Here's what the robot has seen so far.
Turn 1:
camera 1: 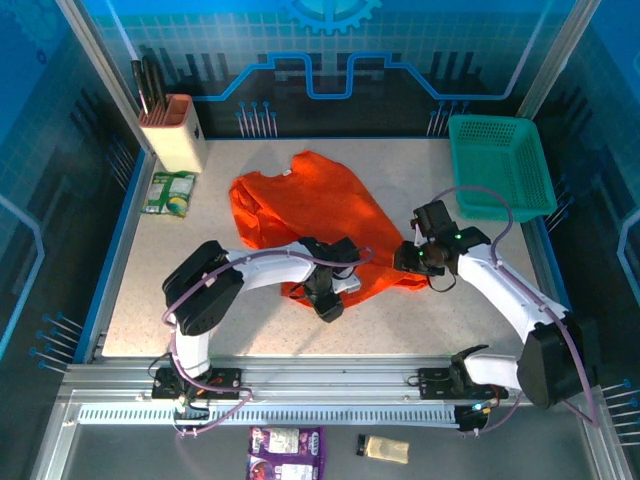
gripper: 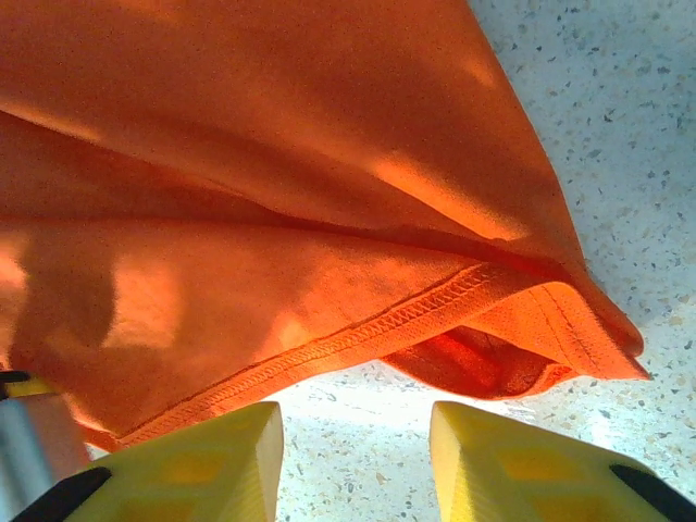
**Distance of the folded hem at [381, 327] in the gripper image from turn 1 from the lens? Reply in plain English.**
169 mm, roughly.

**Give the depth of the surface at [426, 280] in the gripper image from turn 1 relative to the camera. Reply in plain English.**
Around 158 mm.

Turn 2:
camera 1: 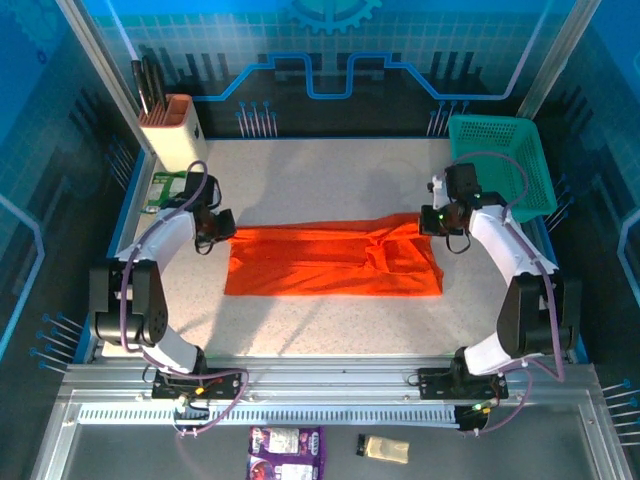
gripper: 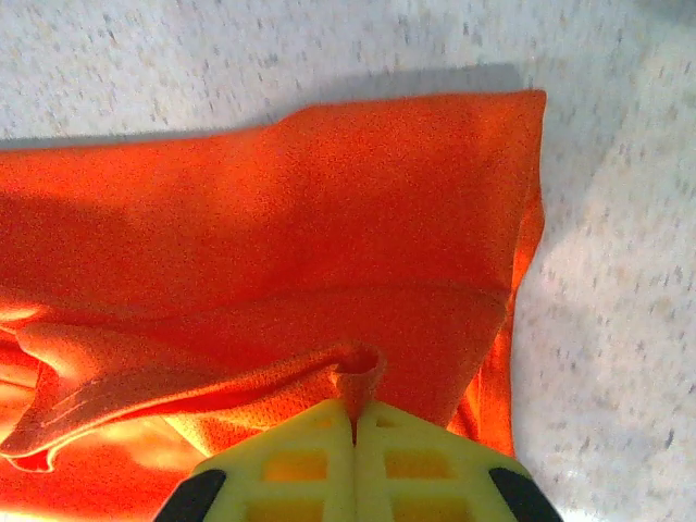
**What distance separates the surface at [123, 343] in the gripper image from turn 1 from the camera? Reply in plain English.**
219 mm, roughly.

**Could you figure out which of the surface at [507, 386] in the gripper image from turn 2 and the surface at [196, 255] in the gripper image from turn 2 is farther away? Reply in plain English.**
I'd go with the surface at [196, 255] in the gripper image from turn 2.

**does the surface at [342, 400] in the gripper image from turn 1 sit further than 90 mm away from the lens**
Yes.

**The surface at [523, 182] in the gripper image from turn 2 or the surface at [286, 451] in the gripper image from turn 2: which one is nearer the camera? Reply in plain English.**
That's the surface at [286, 451] in the gripper image from turn 2.

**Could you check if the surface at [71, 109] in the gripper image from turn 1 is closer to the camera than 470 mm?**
Yes.

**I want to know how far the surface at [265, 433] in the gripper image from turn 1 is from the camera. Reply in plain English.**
Looks like 78 mm.

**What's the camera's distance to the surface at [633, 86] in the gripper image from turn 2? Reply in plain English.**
About 178 mm.

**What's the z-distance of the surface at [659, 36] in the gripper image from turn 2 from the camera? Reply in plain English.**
175 mm, roughly.

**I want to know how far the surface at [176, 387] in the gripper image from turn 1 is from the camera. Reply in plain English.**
Approximately 220 mm.

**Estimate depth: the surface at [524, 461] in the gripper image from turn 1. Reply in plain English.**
Looks like 72 mm.

